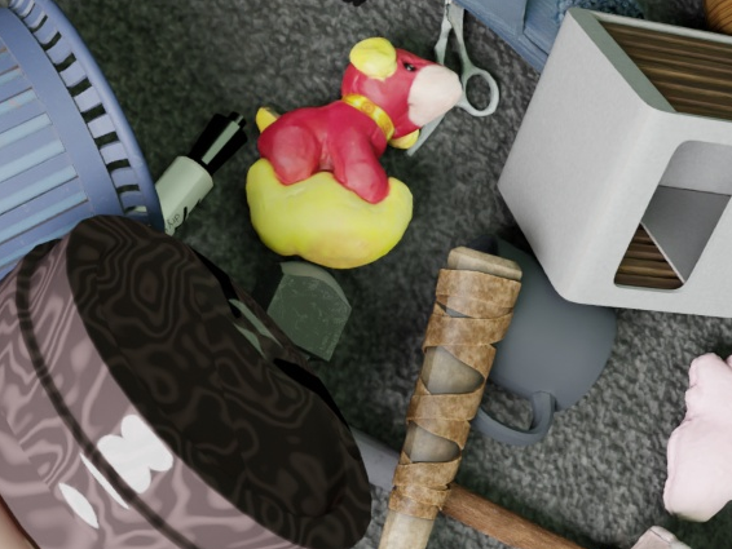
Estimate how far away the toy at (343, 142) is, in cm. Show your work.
Edge pixels: (386, 38), (296, 258)
Actual size ~ 12.8 cm
Apparent size = sqrt((386 - 296)**2 + (258 - 38)**2) = 238 px
Focal length ~ 1190 px
Distance = focal length * actual size / apparent size = 1190 * 12.8 / 238 = 64.0 cm
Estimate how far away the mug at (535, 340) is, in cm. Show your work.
Edge pixels: (514, 242), (500, 442)
Actual size ~ 10.8 cm
Apparent size = sqrt((514 - 500)**2 + (442 - 242)**2) = 200 px
Distance = focal length * actual size / apparent size = 1190 * 10.8 / 200 = 64.3 cm
